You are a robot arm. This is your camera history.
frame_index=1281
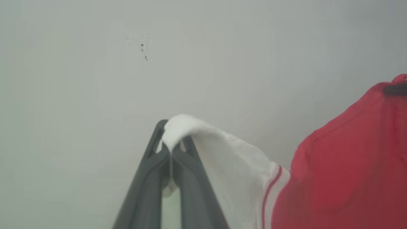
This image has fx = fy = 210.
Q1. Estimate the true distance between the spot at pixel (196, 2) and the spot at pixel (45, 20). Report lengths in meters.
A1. 0.353m

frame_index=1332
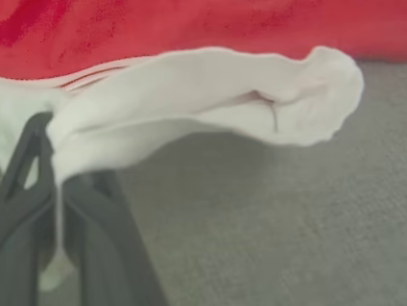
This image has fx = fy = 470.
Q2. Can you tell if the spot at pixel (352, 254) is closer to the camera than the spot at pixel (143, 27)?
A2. yes

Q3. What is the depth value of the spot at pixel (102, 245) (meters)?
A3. 0.072m

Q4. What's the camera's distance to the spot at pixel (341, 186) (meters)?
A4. 0.201m

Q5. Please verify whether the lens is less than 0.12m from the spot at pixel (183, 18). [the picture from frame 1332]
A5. no

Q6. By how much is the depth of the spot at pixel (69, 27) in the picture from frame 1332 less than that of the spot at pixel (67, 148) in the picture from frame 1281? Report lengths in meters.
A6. 0.283m

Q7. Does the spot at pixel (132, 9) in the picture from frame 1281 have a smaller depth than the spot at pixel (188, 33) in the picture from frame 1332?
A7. no

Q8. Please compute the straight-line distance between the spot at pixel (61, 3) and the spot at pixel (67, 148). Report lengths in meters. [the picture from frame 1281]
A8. 0.343m

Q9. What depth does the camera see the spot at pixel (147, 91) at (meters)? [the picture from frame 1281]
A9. 0.526m

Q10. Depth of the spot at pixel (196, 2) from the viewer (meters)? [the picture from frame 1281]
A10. 0.518m

